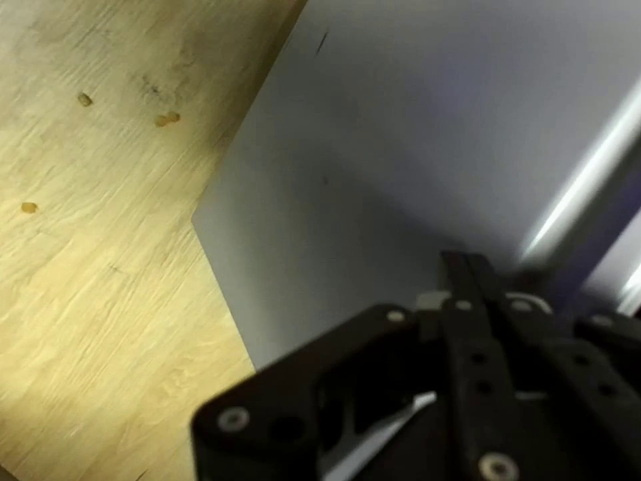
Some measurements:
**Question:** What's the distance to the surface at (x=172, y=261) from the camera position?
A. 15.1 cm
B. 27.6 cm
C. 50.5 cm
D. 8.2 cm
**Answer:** C

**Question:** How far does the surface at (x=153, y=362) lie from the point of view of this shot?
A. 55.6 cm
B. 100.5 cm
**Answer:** A

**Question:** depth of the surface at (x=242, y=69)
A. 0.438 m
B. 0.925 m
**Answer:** A

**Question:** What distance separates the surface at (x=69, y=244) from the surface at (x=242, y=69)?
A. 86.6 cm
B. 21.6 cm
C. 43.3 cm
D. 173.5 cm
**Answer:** B

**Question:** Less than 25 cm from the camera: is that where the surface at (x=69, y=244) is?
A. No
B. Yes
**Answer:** A

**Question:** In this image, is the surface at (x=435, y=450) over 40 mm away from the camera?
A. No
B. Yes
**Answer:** B

